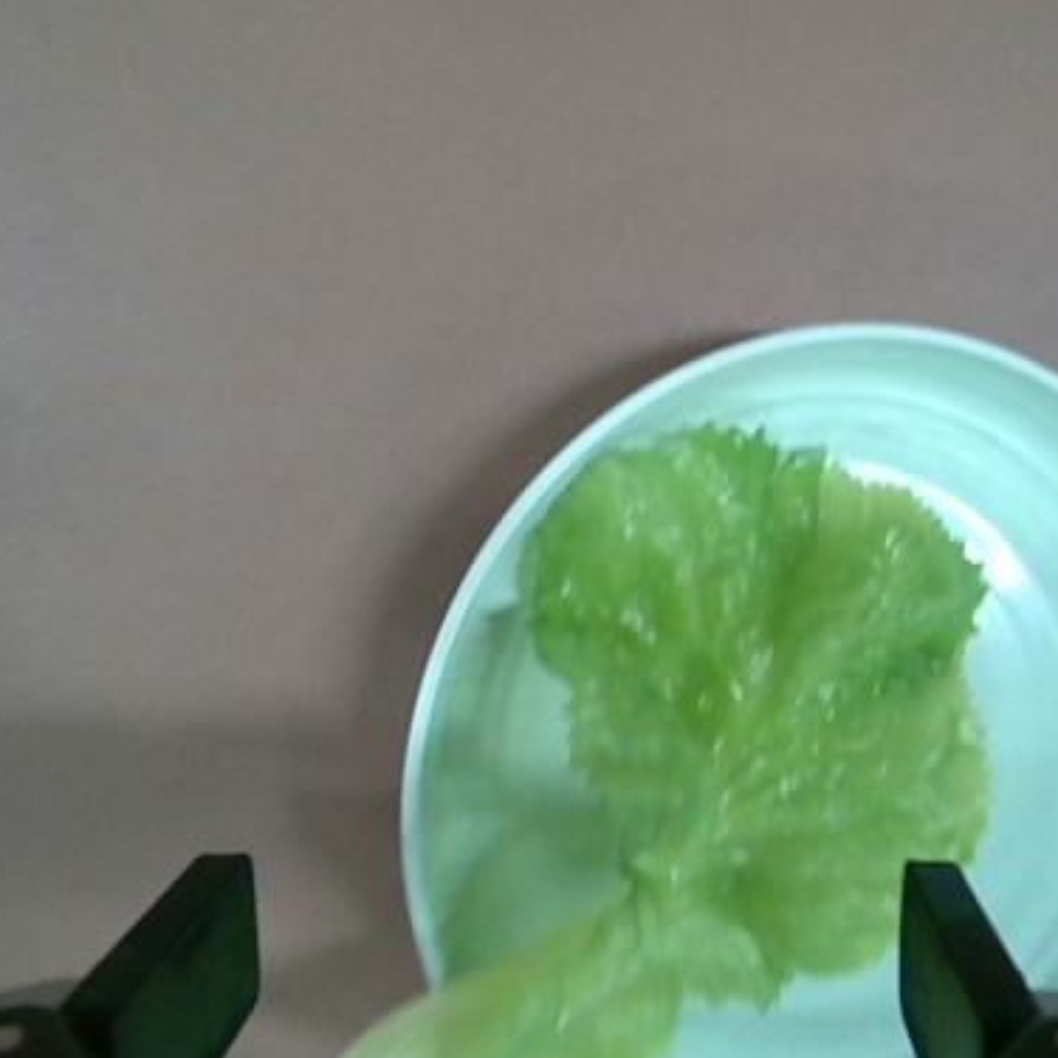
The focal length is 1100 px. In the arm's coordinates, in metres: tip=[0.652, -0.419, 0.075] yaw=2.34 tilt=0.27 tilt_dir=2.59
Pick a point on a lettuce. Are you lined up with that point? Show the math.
Lettuce: at (746, 610)
Where the gripper would land: (514, 798)
Gap right in the image: about 0.048 m
Gap up in the image: about 0.038 m
Image right, in the arm's axes = (cos(yaw), sin(yaw)) = (cos(2.34), sin(2.34)) = (-0.696, 0.718)
Image up, in the arm's axes = (-sin(yaw), cos(yaw)) = (-0.718, -0.696)
Move = gap right * image right + gap up * image up = 0.048 * (-0.696, 0.718) + 0.038 * (-0.718, -0.696) = (-0.061, 0.008) m
New position = tip + move = (0.652, -0.419) + (-0.061, 0.008) = (0.591, -0.411) m
Distance to move = sqrt((-0.061)^2 + 0.008^2) = 0.062 m
Lined up (within 0.02 m)? 0.062 >= 0.02, so no
